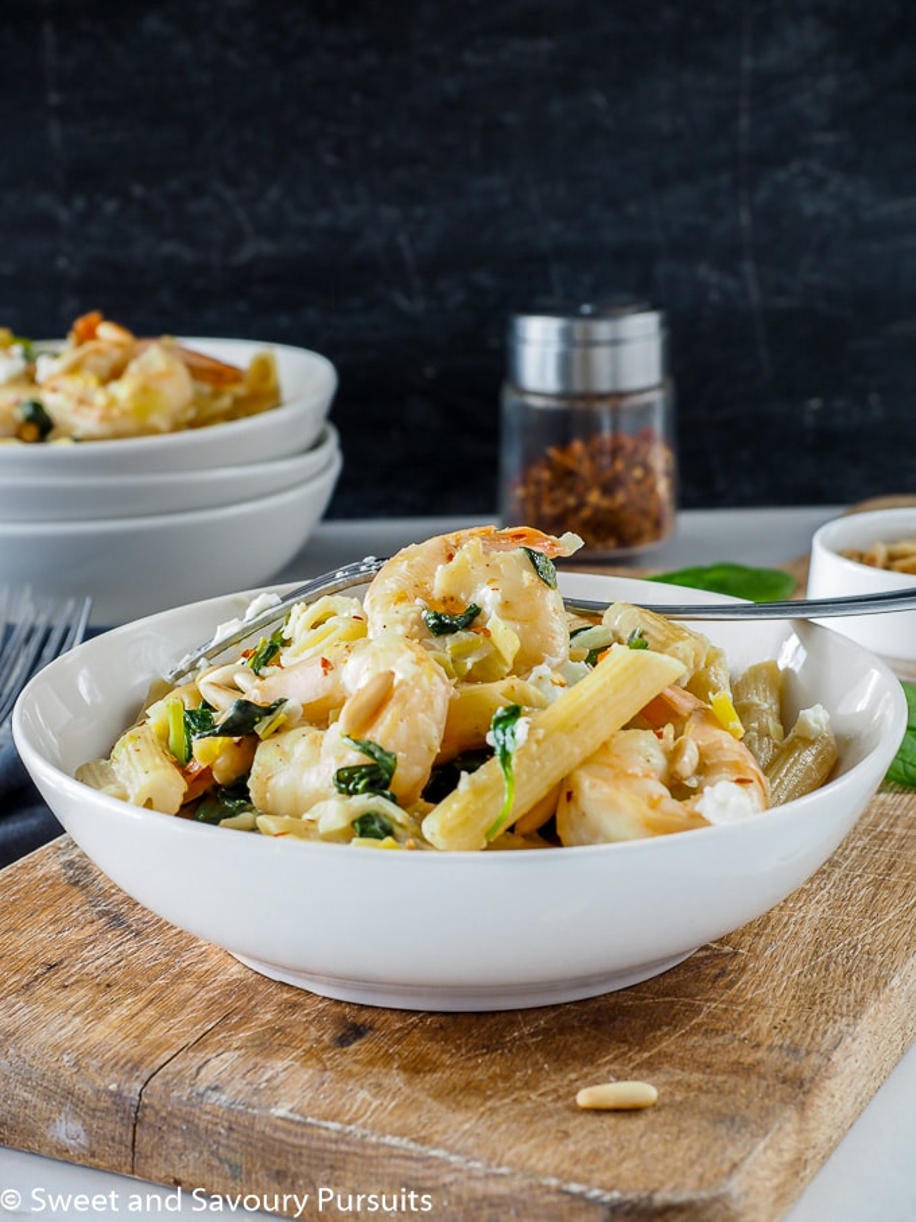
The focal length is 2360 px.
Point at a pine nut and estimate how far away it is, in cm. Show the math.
Position in the image: (617, 1096)
Edges: (575, 1098), (658, 1094)
Span in pixels = sqrt((658 - 575)**2 + (1098 - 1094)**2) = 83 px
Real span ~ 1.6 cm
Distance = focal length * real span / span in pixels = 2360 * 1.6 / 83 = 45.5 cm
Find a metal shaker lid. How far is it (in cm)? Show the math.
Position in the image: (587, 349)
Edges: (508, 355), (664, 345)
Span in pixels = sqrt((664 - 508)**2 + (355 - 345)**2) = 156 px
Real span ~ 5.5 cm
Distance = focal length * real span / span in pixels = 2360 * 5.5 / 156 = 83.2 cm
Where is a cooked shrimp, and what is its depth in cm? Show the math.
Position in the image: (482, 585)
Edges: (372, 582), (563, 612)
Span in pixels = sqrt((563 - 372)**2 + (612 - 582)**2) = 193 px
Real span ~ 4.2 cm
Distance = focal length * real span / span in pixels = 2360 * 4.2 / 193 = 51.4 cm
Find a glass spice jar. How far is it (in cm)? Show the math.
Position in the image: (589, 429)
Edges: (581, 307), (600, 555)
Span in pixels = sqrt((600 - 581)**2 + (555 - 307)**2) = 249 px
Real span ~ 8.9 cm
Distance = focal length * real span / span in pixels = 2360 * 8.9 / 249 = 84.4 cm
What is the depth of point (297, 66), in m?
0.895
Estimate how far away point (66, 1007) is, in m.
0.486
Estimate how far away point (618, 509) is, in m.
0.839
